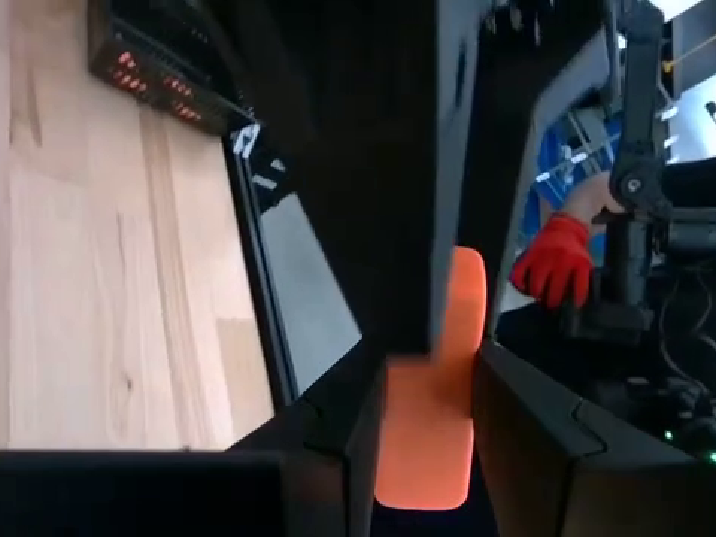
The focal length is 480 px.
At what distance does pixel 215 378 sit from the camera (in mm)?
365

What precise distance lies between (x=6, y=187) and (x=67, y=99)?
0.333 feet

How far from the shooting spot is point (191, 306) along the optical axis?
37.6 cm

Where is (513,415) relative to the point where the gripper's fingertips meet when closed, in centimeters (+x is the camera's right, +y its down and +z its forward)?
(1.0, 0.3, -3.4)

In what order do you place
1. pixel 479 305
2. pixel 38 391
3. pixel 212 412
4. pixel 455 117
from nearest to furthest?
pixel 455 117
pixel 479 305
pixel 38 391
pixel 212 412

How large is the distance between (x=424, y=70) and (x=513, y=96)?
0.055 m

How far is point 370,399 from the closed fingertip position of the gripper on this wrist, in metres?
0.035

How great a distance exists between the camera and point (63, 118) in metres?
0.358

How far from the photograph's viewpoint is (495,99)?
0.375 feet

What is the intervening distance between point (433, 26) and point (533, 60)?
0.199 ft

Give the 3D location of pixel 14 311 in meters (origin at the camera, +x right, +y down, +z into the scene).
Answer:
(-0.191, 0.024, 0.274)

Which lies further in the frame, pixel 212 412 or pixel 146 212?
pixel 146 212

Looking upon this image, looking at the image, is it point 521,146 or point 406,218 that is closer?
point 406,218

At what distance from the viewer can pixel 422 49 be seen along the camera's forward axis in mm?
67

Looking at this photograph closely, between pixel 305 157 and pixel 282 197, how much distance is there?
69.1 cm

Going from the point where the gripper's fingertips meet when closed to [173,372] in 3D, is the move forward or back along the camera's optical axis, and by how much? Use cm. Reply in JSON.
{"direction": "forward", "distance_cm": 23.0}

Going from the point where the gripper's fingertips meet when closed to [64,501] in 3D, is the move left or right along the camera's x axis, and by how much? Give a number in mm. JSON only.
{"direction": "left", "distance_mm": 37}

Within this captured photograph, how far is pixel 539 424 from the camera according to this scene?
66 mm

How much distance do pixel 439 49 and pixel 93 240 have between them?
1.076 ft

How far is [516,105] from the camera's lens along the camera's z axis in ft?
0.367

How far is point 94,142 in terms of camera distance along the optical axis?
370mm

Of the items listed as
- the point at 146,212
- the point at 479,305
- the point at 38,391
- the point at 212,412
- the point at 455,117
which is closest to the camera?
the point at 455,117

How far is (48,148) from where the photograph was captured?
33.6 centimetres

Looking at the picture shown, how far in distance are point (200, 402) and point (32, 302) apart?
12.3cm

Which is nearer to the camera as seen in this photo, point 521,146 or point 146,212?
point 521,146

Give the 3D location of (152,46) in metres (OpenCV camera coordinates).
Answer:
(-0.171, -0.185, 0.411)

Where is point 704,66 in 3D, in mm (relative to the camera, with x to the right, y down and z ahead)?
(2556, -1490, 3429)
